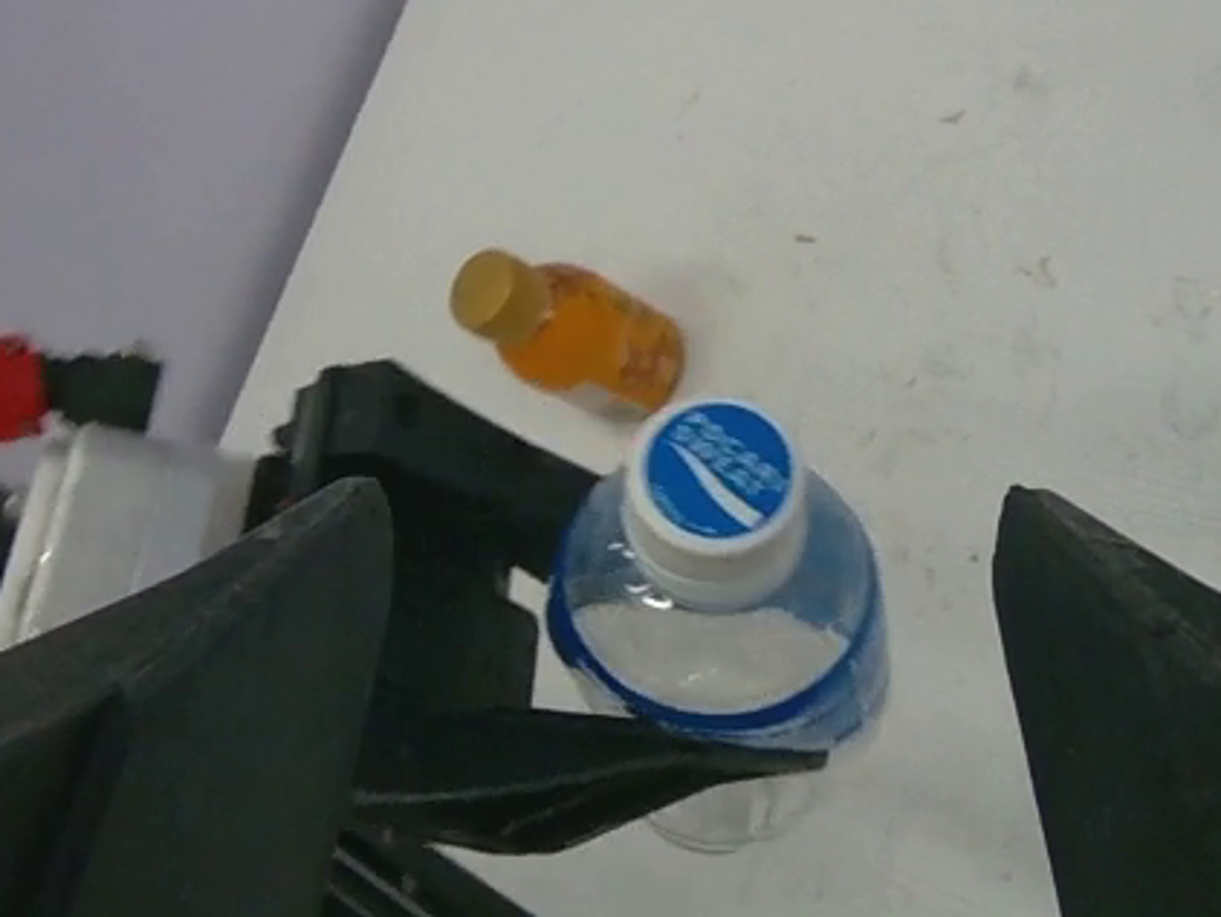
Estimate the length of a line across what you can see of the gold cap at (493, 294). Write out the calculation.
Real span: about 4.4 cm
Edges: (457, 276), (539, 317)
Span in the image = sqrt((539 - 457)^2 + (317 - 276)^2) = 92 px
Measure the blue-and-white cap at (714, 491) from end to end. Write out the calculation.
Real span: about 3.3 cm
Edges: (714, 400), (714, 600)
Span in the image = 600 - 400 = 200 px
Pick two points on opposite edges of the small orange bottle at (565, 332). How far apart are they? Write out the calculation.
Real span: about 5.9 cm
Edges: (544, 389), (588, 272)
Span in the image = sqrt((588 - 544)^2 + (389 - 272)^2) = 125 px
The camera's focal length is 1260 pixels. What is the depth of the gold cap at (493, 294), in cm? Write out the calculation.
Depth = focal length * real span / span in the image = 1260 * 4.4 / 92 = 60.3 cm
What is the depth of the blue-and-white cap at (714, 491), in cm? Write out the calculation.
Depth = focal length * real span / span in the image = 1260 * 3.3 / 200 = 20.8 cm
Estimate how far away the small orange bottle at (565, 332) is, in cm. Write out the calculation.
Depth = focal length * real span / span in the image = 1260 * 5.9 / 125 = 59.5 cm
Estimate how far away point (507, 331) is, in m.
0.570
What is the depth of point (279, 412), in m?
0.816
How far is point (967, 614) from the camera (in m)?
0.520
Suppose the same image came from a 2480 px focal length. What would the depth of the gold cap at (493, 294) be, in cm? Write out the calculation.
Depth = focal length * real span / span in the image = 2480 * 4.4 / 92 = 118.6 cm
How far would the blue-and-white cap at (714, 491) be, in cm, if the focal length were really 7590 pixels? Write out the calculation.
Depth = focal length * real span / span in the image = 7590 * 3.3 / 200 = 125.2 cm
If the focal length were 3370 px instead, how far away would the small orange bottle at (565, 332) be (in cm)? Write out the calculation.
Depth = focal length * real span / span in the image = 3370 * 5.9 / 125 = 159.1 cm
